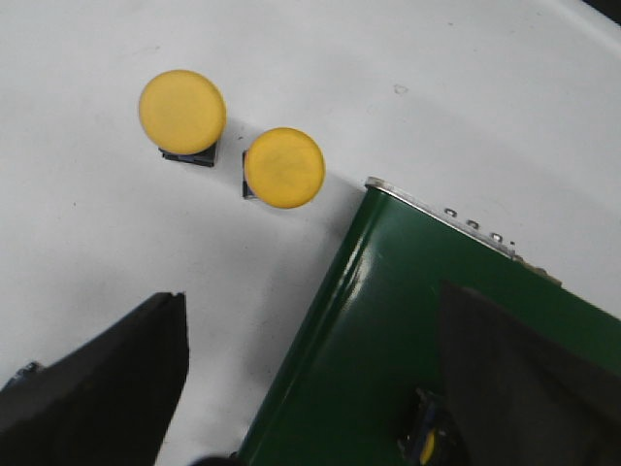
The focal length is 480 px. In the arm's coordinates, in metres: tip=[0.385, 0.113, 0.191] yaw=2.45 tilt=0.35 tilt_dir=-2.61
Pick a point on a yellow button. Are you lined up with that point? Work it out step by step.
Yellow button: pixel (181, 107)
Spot straight below the gripper: (266, 257)
Offset right in the image ≈ -0.045 m
Offset up in the image ≈ 0.076 m
Image right, in the arm's axes = (cos(yaw), sin(yaw)) = (cos(2.45), sin(2.45)) = (-0.770, 0.638)
Image up, in the arm's axes = (-sin(yaw), cos(yaw)) = (-0.638, -0.770)
Move = offset right × image right + offset up × image up = -0.045 × (-0.770, 0.638) + 0.076 × (-0.638, -0.770) = (-0.014, -0.087) m
Target = tip + move = (0.385, 0.113) + (-0.014, -0.087) = (0.371, 0.026) m
Length of the move = √((-0.014)² + (-0.087)²) = 0.088 m
Lined up (within 0.02 m)? 0.088 ≥ 0.02, so no
